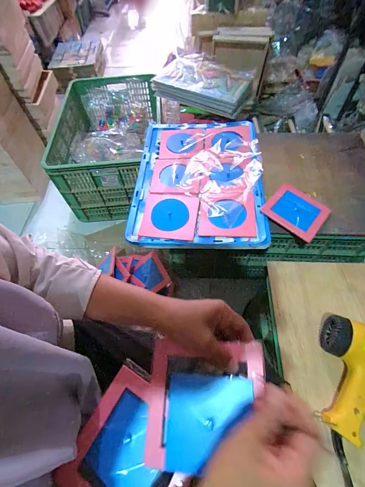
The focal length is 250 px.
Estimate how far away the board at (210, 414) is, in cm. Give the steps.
Edge pixels: (168, 341), (168, 472)
Real size ≈ 16.1 cm
Size in the image = 472 - 341 = 131 px
Depth = focal length × real size / size in the image = 250 × 16.1 / 131 = 30.7 cm
